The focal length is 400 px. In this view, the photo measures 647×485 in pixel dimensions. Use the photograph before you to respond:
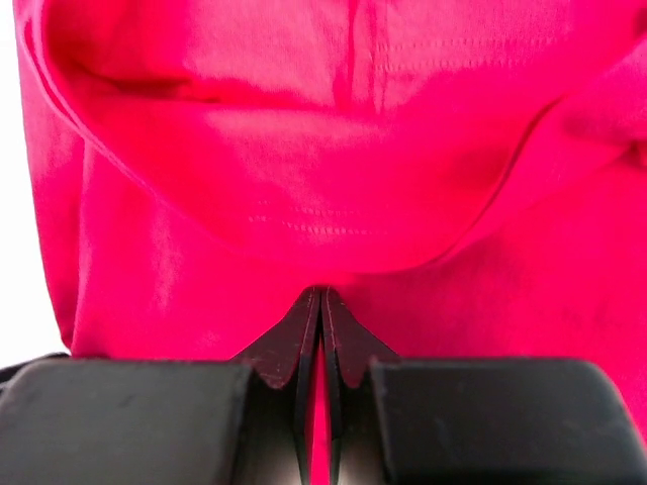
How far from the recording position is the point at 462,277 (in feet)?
0.428

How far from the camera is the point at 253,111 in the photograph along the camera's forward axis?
0.129 meters

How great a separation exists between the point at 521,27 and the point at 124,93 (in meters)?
0.130

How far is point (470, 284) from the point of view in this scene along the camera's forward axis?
13.0 centimetres

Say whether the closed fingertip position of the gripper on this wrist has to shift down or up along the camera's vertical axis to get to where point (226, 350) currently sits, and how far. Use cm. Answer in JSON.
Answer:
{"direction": "down", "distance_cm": 2.3}

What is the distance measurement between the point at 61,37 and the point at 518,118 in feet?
0.470

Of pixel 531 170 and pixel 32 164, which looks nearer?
pixel 531 170

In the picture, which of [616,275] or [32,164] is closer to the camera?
[616,275]

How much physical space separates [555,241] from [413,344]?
5.6 cm

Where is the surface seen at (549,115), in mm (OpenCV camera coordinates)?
(65, -36, 113)

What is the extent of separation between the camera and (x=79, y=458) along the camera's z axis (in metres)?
0.029

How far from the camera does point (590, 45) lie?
0.118 metres

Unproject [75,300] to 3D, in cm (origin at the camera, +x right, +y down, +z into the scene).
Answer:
(-10.1, 2.4, 16.2)

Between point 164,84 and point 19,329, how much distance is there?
0.146 m

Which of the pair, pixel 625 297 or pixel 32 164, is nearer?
pixel 625 297

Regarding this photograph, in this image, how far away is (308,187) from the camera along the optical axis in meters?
0.130

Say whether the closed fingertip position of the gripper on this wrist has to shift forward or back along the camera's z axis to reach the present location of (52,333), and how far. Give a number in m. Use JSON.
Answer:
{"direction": "forward", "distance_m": 0.039}

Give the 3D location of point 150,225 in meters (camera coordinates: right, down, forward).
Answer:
(-0.065, -0.006, 0.151)

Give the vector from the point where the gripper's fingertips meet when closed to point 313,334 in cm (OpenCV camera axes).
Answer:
(0.1, 0.5, -4.8)

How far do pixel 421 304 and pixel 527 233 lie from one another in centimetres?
4.1

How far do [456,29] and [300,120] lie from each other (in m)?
0.055

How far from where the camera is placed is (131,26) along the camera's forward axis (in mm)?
130

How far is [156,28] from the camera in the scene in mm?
130

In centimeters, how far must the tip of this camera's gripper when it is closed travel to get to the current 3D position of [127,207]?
7.7

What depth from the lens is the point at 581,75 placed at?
118mm
